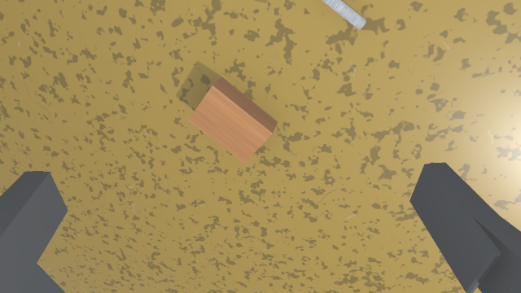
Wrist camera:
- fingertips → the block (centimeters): 9.2
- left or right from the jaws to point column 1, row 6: left
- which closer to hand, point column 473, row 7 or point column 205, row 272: point column 473, row 7
